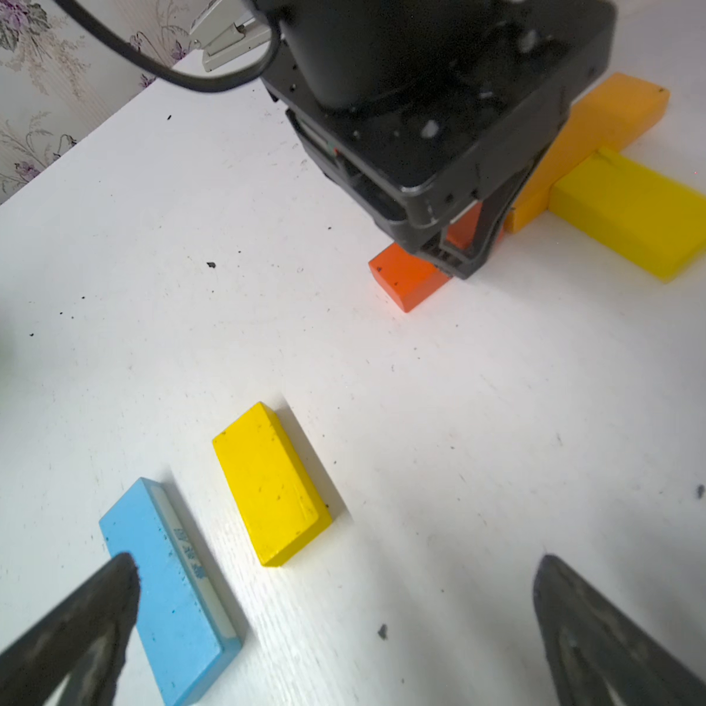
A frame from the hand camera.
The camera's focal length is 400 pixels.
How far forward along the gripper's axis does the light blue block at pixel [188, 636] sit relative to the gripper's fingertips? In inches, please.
~1.1 in.

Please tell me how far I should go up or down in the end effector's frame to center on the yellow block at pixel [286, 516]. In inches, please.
Down 1.5 in.

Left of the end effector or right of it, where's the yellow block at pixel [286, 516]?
Left.

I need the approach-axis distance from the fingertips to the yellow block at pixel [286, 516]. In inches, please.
~2.1 in.

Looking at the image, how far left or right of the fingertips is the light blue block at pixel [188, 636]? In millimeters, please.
Left 54 mm.

